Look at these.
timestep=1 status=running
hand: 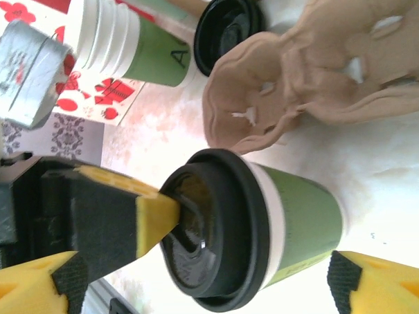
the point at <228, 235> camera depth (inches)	4.8
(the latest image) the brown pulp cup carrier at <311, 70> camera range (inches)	8.1
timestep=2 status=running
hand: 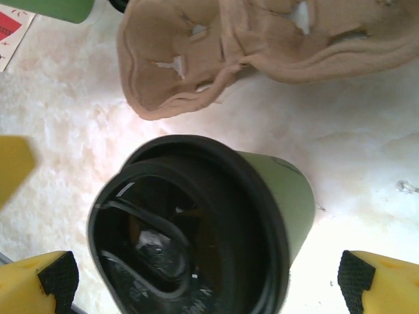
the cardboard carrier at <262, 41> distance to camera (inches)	6.4
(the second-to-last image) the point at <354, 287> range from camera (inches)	3.1
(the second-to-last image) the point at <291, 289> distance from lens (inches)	9.2
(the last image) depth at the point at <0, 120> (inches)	18.8
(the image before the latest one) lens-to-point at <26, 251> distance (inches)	4.8
